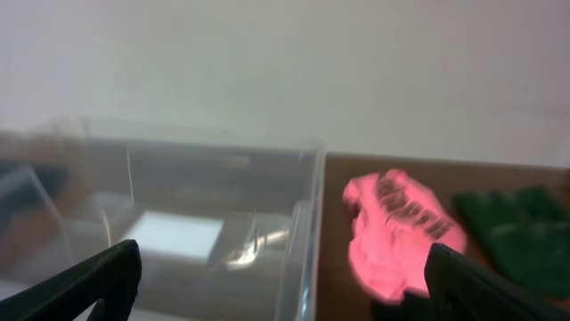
L/R offset from the fingertips to the green cloth at column 517, row 221:
0.323 meters to the right
the pink garment at column 403, row 222 left-right relation to gripper:
right
the green cloth at column 517, row 221 offset from the fingertips along pointing direction:
0.254 meters
